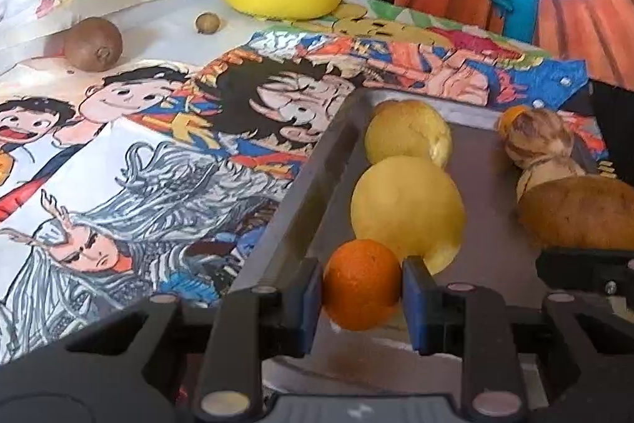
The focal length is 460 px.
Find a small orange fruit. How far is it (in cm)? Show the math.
Position in the image: (362, 277)
Endpoints: (360, 331), (363, 239)
Apparent size = sqrt((363 - 360)**2 + (331 - 239)**2) = 92 px
True size ~ 3.0 cm
Distance from the camera = focal length * true size / apparent size = 460 * 3.0 / 92 = 15.0 cm
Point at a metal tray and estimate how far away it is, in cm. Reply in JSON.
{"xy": [376, 362], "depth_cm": 17.9}
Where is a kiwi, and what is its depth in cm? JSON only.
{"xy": [92, 45], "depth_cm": 35.6}
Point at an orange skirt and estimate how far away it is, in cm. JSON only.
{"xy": [612, 29], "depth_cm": 87.9}
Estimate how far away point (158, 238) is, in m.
0.216
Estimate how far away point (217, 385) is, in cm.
6.3
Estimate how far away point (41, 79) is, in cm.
34.1
